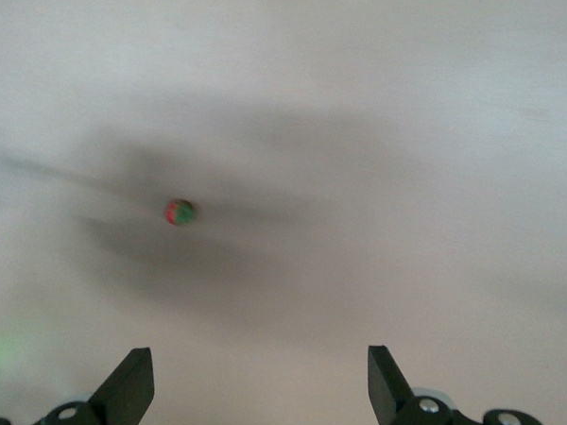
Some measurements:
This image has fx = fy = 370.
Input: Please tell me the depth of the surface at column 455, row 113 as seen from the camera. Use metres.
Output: The camera is 0.352m from the surface at column 455, row 113.
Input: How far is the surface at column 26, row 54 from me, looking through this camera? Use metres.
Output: Roughly 0.477m.
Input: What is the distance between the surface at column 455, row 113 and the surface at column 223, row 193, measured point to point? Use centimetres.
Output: Around 26.7cm.
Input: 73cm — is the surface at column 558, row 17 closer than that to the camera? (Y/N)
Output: Y.
